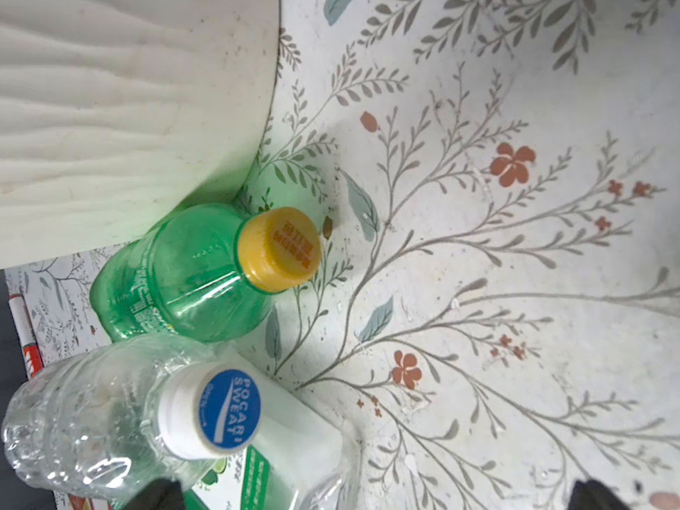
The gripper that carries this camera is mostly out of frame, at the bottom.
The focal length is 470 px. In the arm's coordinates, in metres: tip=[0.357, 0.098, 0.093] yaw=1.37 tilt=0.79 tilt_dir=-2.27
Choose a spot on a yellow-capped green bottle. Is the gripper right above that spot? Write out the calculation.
Yellow-capped green bottle: at (194, 279)
Where the gripper would land: (536, 376)
Offset right in the image ≈ -0.128 m
Offset up in the image ≈ 0.022 m
Image right, in the arm's axes = (cos(yaw), sin(yaw)) = (cos(1.37), sin(1.37)) = (0.199, 0.980)
Image up, in the arm's axes = (-sin(yaw), cos(yaw)) = (-0.980, 0.199)
Move = offset right × image right + offset up × image up = -0.128 × (0.199, 0.980) + 0.022 × (-0.980, 0.199) = (-0.047, -0.121) m
Target = tip + move = (0.357, 0.098) + (-0.047, -0.121) = (0.310, -0.023) m
Length of the move = √((-0.047)² + (-0.121)²) = 0.130 m
Lined up (within 0.02 m)? 0.130 ≥ 0.02, so no
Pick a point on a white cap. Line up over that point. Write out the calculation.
White cap: at (208, 415)
Where the gripper would land: (536, 376)
Offset right in the image ≈ -0.079 m
Offset up in the image ≈ -0.011 m
Image right, in the arm's axes = (cos(yaw), sin(yaw)) = (cos(1.37), sin(1.37)) = (0.199, 0.980)
Image up, in the arm's axes = (-sin(yaw), cos(yaw)) = (-0.980, 0.199)
Move = offset right × image right + offset up × image up = -0.079 × (0.199, 0.980) + (-0.011) × (-0.980, 0.199) = (-0.005, -0.080) m
Target = tip + move = (0.357, 0.098) + (-0.005, -0.080) = (0.352, 0.018) m
Length of the move = √((-0.005)² + (-0.080)²) = 0.080 m
Lined up to begin with (within 0.02 m)? 0.080 ≥ 0.02, so no
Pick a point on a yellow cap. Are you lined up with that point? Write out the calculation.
Yellow cap: at (277, 239)
Where the gripper would land: (536, 376)
Offset right in the image ≈ -0.086 m
Offset up in the image ≈ 0.041 m
Image right, in the arm's axes = (cos(yaw), sin(yaw)) = (cos(1.37), sin(1.37)) = (0.199, 0.980)
Image up, in the arm's axes = (-sin(yaw), cos(yaw)) = (-0.980, 0.199)
Move = offset right × image right + offset up × image up = -0.086 × (0.199, 0.980) + 0.041 × (-0.980, 0.199) = (-0.057, -0.076) m
Target = tip + move = (0.357, 0.098) + (-0.057, -0.076) = (0.300, 0.022) m
Length of the move = √((-0.057)² + (-0.076)²) = 0.095 m
Lined up (within 0.02 m)? 0.095 ≥ 0.02, so no
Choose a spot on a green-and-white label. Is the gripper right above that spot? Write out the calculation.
Green-and-white label: at (231, 490)
Where the gripper would land: (536, 376)
Offset right in the image ≈ -0.129 m
Offset up in the image ≈ -0.075 m
Image right, in the arm's axes = (cos(yaw), sin(yaw)) = (cos(1.37), sin(1.37)) = (0.199, 0.980)
Image up, in the arm's axes = (-sin(yaw), cos(yaw)) = (-0.980, 0.199)
Move = offset right × image right + offset up × image up = -0.129 × (0.199, 0.980) + (-0.075) × (-0.980, 0.199) = (0.048, -0.141) m
Target = tip + move = (0.357, 0.098) + (0.048, -0.141) = (0.405, -0.043) m
Length of the move = √(0.048² + (-0.141)²) = 0.149 m
Lined up (within 0.02 m)? 0.149 ≥ 0.02, so no
